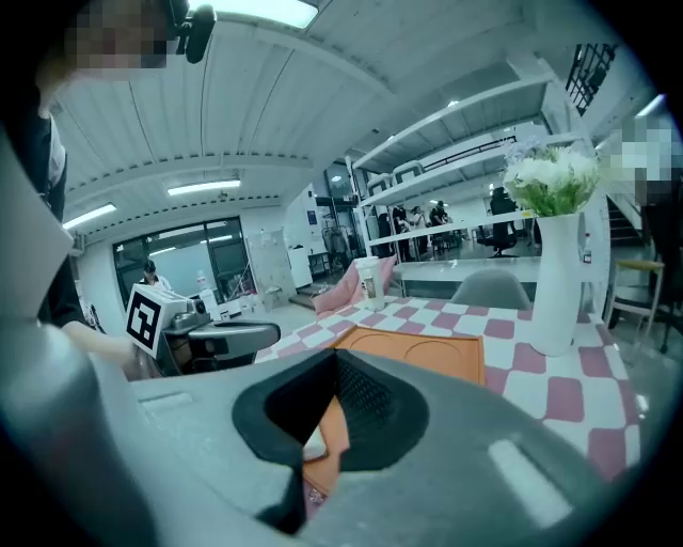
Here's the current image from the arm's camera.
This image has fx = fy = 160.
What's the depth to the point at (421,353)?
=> 22 cm.
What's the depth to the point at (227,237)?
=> 383 cm.
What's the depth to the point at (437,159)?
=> 495 cm.
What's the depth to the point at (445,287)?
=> 164 cm.
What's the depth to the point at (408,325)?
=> 42 cm.
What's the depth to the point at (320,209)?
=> 544 cm.
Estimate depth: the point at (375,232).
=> 702 cm.
